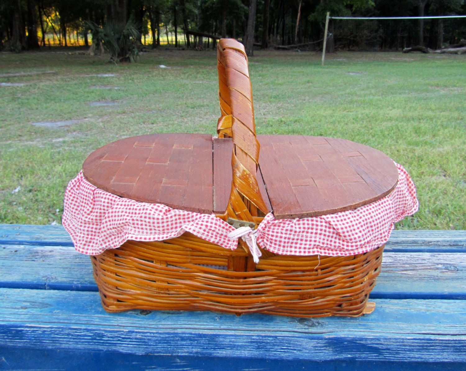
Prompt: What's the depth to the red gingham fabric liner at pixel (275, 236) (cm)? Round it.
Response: About 75 cm from the camera.

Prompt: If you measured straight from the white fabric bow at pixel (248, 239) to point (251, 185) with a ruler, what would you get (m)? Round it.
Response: ~0.07 m

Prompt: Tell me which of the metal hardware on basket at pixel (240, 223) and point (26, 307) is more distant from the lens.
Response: That's point (26, 307).

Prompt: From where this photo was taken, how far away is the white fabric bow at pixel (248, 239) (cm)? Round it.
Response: 74 cm.

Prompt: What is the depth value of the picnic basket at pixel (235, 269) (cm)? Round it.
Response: 80 cm from the camera.

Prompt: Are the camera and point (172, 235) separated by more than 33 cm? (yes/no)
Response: Yes.

